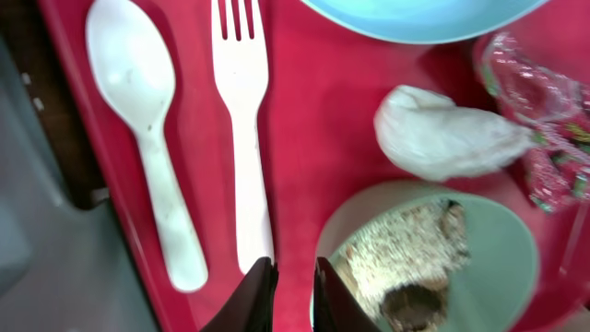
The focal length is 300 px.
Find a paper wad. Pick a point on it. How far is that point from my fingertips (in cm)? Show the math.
Where the fingertips would meet: at (292, 272), depth: about 9.5 cm
Paper wad: at (442, 134), depth: about 13.2 cm
Ahead = object depth - fingertip depth = 13.2 - 9.5 = 3.7 cm
Right of the fingertips: about 6.6 cm
Down from the fingertips: about -4.8 cm
Straight-line distance = sqrt(ahead^2 + right^2 + down^2) = sqrt(3.7^2 + 6.6^2 + (-4.8)^2) = 9.0 cm
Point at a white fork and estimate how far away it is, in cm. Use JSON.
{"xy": [245, 120], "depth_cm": 15.2}
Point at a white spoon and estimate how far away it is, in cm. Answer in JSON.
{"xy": [147, 138], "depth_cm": 14.1}
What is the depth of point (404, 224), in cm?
17.7
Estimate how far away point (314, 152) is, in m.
0.164
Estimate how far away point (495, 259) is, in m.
0.171
